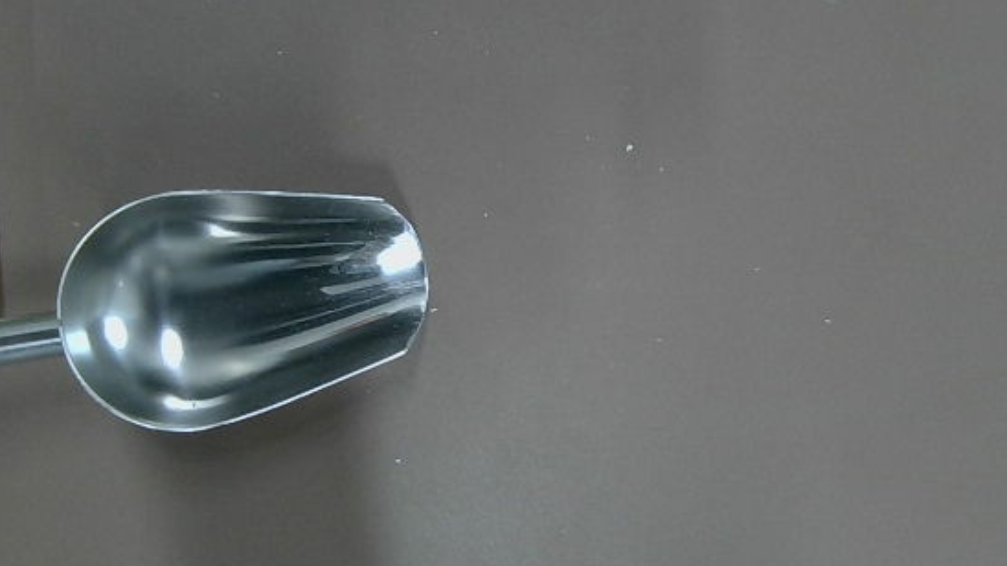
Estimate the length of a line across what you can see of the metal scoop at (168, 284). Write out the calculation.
Physical span ≈ 9.6 cm
Endpoints: (168, 193), (168, 429)
Apparent span = 429 - 193 = 236 px
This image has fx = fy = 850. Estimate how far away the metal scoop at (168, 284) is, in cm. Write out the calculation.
Depth = focal length * physical span / apparent span = 850 * 9.6 / 236 = 34.6 cm
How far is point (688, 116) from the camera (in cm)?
37.6
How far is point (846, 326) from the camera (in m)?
0.384
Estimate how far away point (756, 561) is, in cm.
39.3
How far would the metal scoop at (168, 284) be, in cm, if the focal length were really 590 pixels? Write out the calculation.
Depth = focal length * physical span / apparent span = 590 * 9.6 / 236 = 24.0 cm
